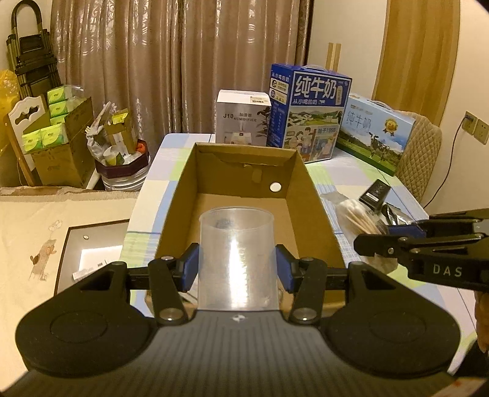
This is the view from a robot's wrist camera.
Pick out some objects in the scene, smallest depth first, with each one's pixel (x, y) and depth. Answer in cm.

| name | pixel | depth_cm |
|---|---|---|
| open cardboard box | [277, 181] | 49.7 |
| blue milk carton box | [308, 103] | 53.7 |
| white product box | [243, 117] | 54.0 |
| light blue milk box | [378, 135] | 64.6 |
| green tissue pack | [52, 136] | 73.8 |
| beige quilted chair | [415, 167] | 84.5 |
| brown cardboard box | [71, 164] | 87.0 |
| green tissue pack | [56, 95] | 89.5 |
| green tissue pack | [64, 107] | 94.4 |
| green tissue pack | [54, 121] | 95.3 |
| brown cardboard box | [122, 132] | 96.9 |

